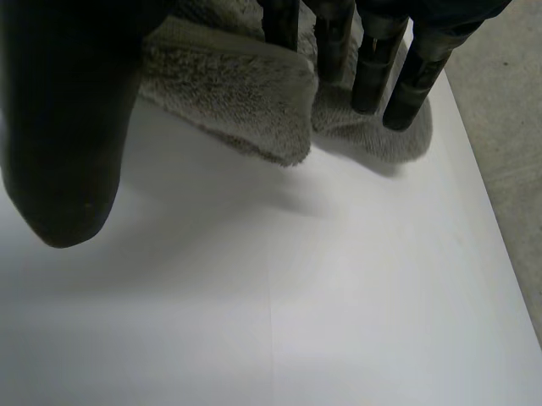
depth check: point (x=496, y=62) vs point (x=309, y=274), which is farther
point (x=496, y=62)
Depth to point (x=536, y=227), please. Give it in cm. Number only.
54.3
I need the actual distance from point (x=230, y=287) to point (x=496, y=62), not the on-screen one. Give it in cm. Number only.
73.1
